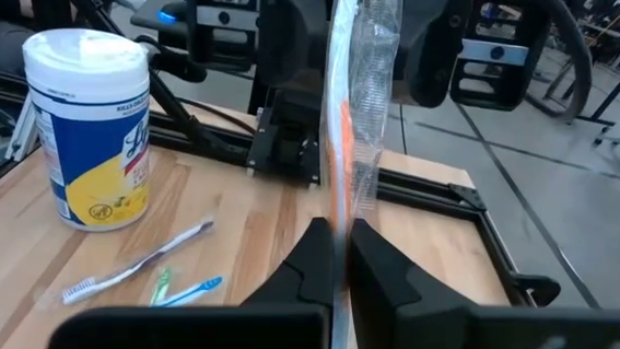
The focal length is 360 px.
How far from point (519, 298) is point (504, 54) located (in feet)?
1.511

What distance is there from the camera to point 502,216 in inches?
92.36

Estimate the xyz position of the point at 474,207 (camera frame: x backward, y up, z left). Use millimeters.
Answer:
(-663, -61, -305)

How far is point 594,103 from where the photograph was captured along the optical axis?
14.208ft

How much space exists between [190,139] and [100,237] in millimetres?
218

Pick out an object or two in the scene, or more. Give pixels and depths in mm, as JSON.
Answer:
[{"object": "wrapper", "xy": [340, 211], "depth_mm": 105}]

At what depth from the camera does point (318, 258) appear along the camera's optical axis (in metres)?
0.077

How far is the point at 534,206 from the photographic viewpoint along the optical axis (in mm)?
2539

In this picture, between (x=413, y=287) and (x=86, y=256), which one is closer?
(x=413, y=287)

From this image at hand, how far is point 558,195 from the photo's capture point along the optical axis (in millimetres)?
2779

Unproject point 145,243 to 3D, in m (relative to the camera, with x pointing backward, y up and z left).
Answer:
(-0.436, -0.085, 0.204)

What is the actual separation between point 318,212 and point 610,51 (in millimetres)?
5233

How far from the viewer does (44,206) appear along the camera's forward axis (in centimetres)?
43.8

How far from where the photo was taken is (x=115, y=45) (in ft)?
1.210

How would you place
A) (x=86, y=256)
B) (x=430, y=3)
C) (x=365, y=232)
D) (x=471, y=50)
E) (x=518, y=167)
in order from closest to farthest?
1. (x=365, y=232)
2. (x=430, y=3)
3. (x=471, y=50)
4. (x=86, y=256)
5. (x=518, y=167)

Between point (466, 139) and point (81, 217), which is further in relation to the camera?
point (466, 139)

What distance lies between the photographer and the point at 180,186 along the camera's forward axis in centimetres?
53.1

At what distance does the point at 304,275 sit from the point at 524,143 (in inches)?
155.88
